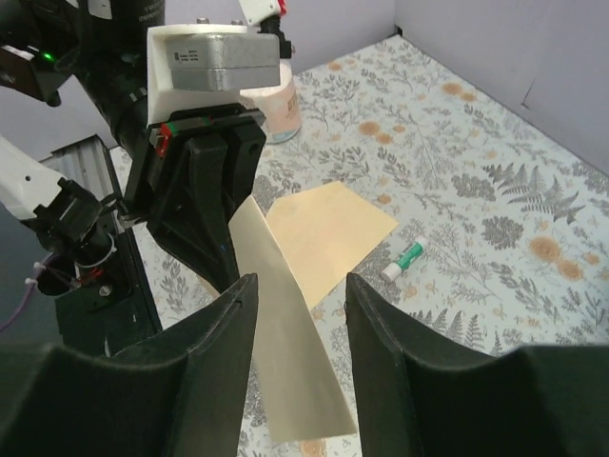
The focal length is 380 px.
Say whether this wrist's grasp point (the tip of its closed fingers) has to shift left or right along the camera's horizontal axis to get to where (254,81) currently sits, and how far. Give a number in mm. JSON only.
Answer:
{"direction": "left", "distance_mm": 22}

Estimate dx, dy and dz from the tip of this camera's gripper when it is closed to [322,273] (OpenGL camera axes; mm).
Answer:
(26, -40, -388)

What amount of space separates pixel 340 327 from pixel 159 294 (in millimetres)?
268

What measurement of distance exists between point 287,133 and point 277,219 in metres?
0.187

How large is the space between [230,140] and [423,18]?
78.9cm

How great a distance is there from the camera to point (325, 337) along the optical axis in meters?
0.484

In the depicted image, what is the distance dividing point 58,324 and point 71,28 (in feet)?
1.498

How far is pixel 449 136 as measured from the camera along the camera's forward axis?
0.670 metres

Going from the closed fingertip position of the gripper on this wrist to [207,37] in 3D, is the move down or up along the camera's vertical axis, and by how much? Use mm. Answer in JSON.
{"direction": "up", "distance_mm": 102}

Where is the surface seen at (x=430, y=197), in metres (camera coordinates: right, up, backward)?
(0.200, 0.056, -0.595)

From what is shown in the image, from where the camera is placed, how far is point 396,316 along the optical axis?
10.0 centimetres

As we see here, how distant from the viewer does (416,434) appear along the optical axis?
61mm

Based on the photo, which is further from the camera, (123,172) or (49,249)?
(123,172)

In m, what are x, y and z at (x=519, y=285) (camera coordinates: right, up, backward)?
(0.286, -0.070, -0.496)

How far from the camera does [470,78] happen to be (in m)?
0.771

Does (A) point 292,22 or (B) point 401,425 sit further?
(A) point 292,22

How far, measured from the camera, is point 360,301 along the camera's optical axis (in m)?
0.114

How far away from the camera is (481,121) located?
68.4 centimetres

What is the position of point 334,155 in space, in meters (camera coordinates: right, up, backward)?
(0.053, 0.138, -0.672)

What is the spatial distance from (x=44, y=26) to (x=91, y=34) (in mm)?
41

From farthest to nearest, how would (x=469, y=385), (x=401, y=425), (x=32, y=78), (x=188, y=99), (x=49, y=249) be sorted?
(x=49, y=249)
(x=32, y=78)
(x=188, y=99)
(x=401, y=425)
(x=469, y=385)

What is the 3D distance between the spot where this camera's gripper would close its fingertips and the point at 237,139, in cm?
10.8

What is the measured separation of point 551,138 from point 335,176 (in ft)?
1.258

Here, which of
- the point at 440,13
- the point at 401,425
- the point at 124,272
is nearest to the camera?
the point at 401,425

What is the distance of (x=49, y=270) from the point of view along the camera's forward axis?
23.28 inches

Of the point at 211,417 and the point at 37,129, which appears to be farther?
the point at 37,129

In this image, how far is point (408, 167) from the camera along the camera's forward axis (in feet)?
2.093
